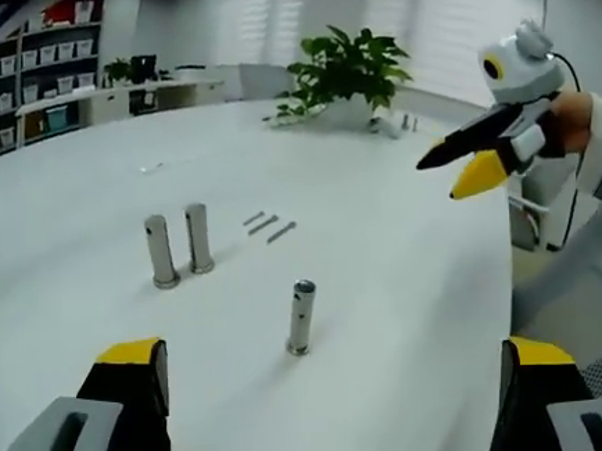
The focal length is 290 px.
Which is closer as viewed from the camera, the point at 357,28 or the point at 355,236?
the point at 355,236

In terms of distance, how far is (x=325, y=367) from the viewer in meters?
0.194

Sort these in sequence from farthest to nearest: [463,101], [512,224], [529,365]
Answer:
1. [463,101]
2. [512,224]
3. [529,365]

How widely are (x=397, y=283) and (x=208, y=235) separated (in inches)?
8.37

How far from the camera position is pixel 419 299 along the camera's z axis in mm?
262

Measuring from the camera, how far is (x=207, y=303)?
0.777 feet

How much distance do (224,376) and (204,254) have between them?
0.394 ft

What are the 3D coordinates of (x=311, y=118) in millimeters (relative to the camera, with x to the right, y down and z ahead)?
(34, -396, 1039)

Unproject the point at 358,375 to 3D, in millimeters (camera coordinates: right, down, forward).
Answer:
(39, 108, 188)

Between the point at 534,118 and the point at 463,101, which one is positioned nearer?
the point at 534,118

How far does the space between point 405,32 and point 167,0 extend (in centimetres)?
483.5

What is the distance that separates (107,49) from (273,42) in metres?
3.286

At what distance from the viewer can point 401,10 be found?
6.516ft

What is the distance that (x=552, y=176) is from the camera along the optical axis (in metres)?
0.937

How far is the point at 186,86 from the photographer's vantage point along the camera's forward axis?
2884 mm

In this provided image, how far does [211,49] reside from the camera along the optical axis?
11.876 feet

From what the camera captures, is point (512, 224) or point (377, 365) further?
point (512, 224)

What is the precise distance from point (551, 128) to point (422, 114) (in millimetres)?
2389

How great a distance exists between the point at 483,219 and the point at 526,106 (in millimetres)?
289

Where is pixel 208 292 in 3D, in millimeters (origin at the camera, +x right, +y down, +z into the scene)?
(-83, 59, 248)

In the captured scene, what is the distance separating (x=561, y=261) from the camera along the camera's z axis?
0.734 feet

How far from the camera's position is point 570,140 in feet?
0.603

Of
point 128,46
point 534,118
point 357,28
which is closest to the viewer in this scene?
point 534,118
